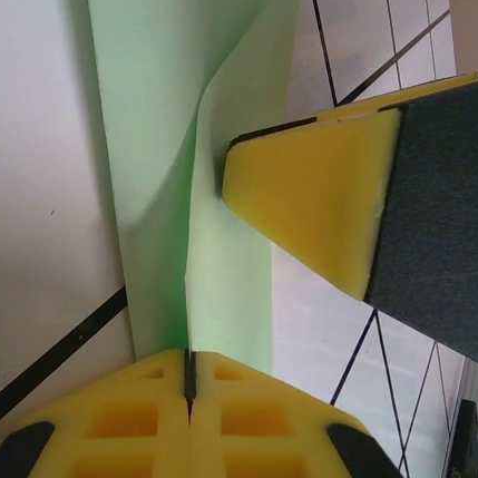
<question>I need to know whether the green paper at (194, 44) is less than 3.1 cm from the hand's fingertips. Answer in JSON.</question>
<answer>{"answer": false}</answer>
